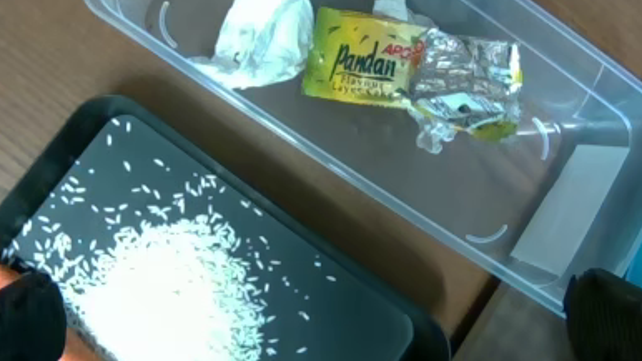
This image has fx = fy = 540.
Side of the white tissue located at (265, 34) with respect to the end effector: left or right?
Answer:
From what I can see, left.
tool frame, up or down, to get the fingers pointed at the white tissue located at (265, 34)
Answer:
Move the gripper down.
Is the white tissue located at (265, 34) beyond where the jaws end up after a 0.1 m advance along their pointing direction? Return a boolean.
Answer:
True
